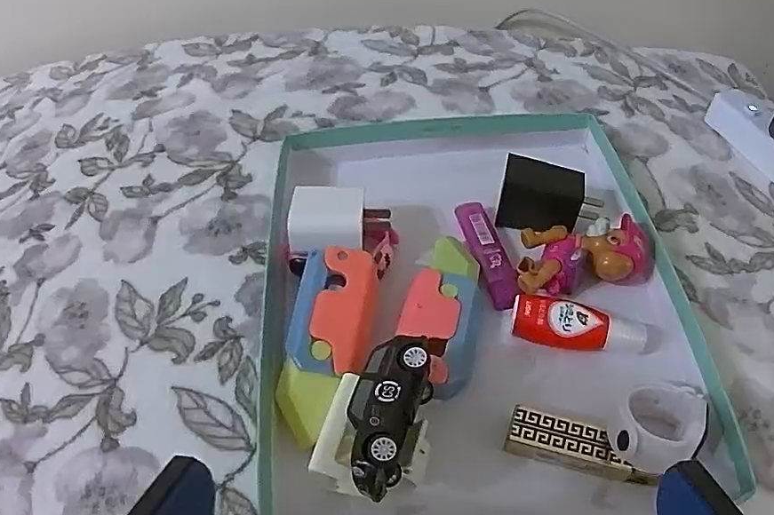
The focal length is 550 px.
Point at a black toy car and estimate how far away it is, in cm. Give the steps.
Position in the image: (394, 388)
Edges: (360, 491), (411, 336)
Span in pixels = √((411 − 360)² + (491 − 336)²) = 163 px
Real span ≈ 6.9 cm
Distance = focal length × real span / span in pixels = 550 × 6.9 / 163 = 23.3 cm
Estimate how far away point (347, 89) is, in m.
0.454
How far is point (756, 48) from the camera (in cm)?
52.0
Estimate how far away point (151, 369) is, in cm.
29.3
